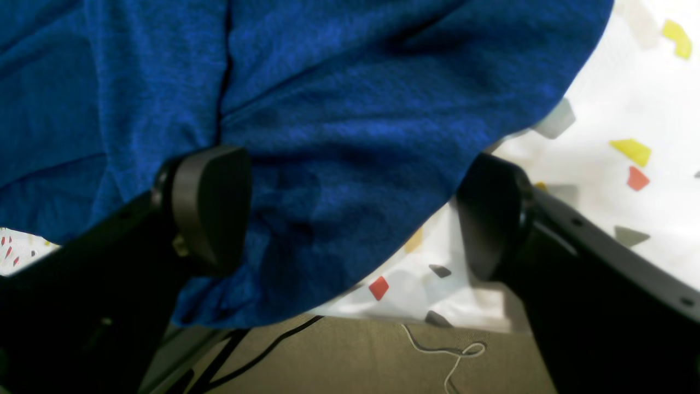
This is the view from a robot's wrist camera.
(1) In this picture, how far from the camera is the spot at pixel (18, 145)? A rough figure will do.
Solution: Approximately 14 centimeters
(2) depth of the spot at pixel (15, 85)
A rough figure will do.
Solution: Approximately 14 centimeters
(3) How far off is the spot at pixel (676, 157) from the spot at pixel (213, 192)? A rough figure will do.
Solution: Approximately 13 centimeters
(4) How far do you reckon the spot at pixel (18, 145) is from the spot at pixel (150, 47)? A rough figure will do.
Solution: Approximately 10 centimeters
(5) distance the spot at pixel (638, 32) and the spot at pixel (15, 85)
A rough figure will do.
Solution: Approximately 24 centimeters
